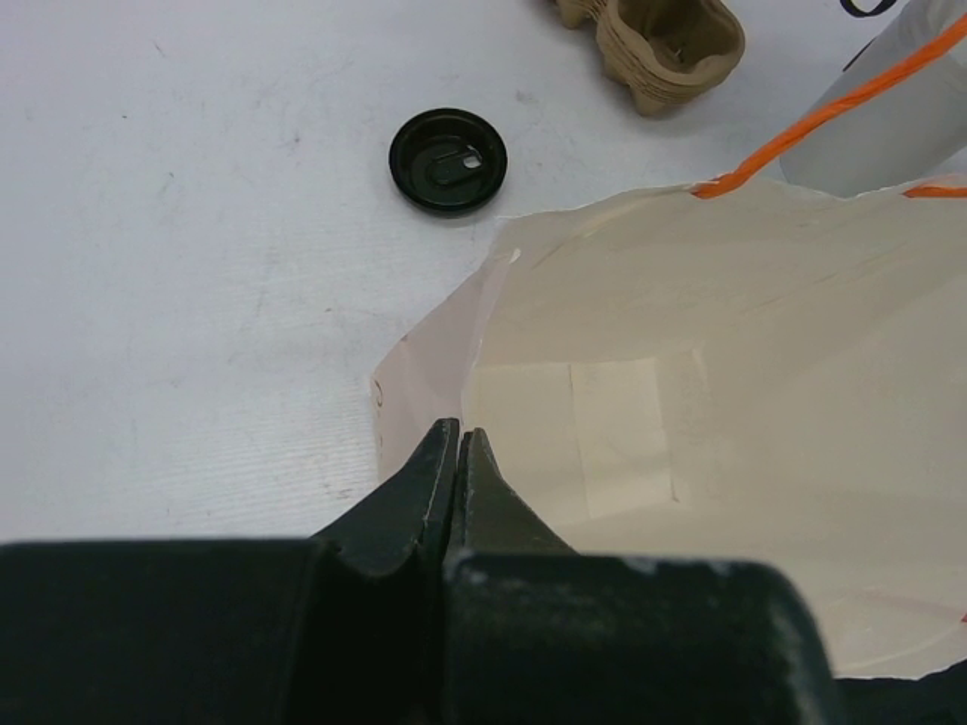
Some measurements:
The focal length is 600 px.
With pixel columns counted from the left edge, is the centre column minus the paper bag at <670, 407>'s column negative or positive? Format: JSON Answer: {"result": "negative"}
To drag the paper bag at <670, 407> toward the middle of the image, which side of it do you hold, right or left? Format: JSON Answer: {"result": "left"}
